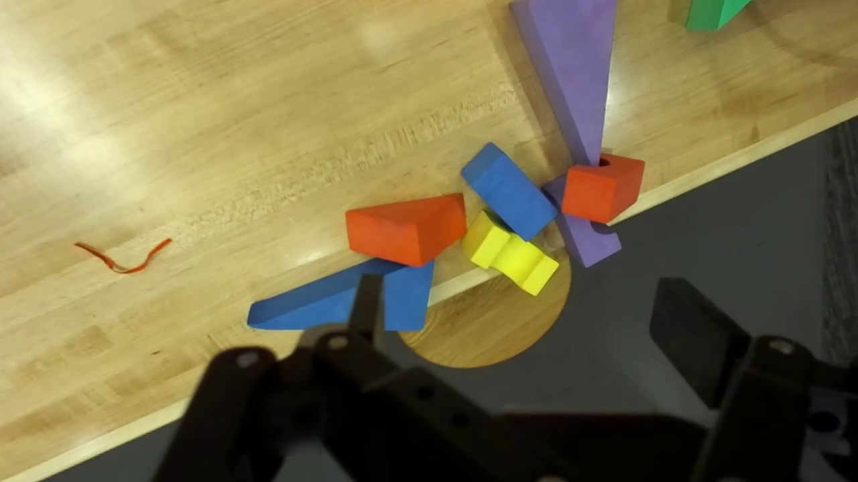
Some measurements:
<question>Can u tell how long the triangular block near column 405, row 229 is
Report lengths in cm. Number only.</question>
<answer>10.3</answer>
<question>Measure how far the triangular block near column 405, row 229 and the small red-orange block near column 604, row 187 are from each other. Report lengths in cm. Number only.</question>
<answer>15.3</answer>
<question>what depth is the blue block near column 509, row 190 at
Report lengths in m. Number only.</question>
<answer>0.389</answer>
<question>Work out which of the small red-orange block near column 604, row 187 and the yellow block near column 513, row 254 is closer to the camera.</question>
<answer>small red-orange block</answer>
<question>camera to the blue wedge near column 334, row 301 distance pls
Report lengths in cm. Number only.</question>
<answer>40.8</answer>
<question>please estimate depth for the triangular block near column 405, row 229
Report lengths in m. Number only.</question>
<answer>0.384</answer>
